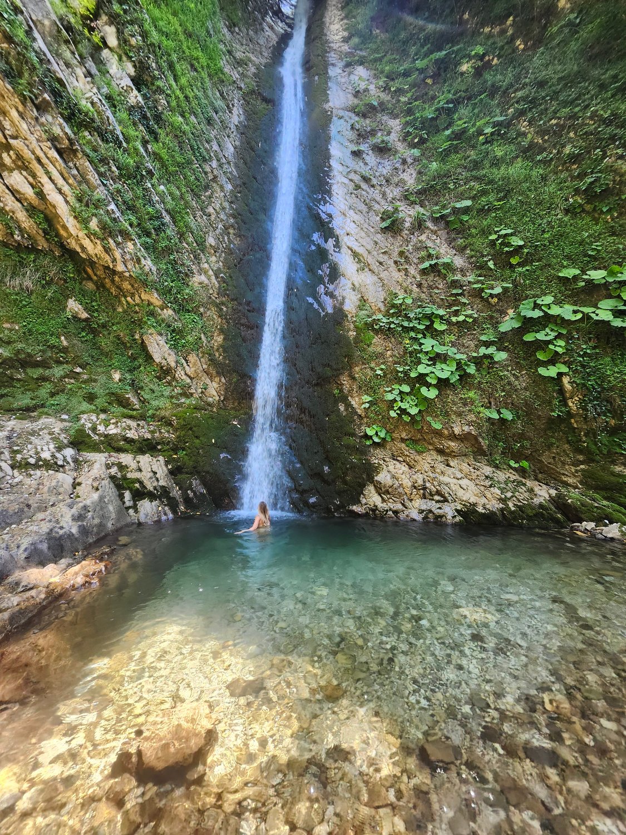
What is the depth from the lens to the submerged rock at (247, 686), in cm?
249.6
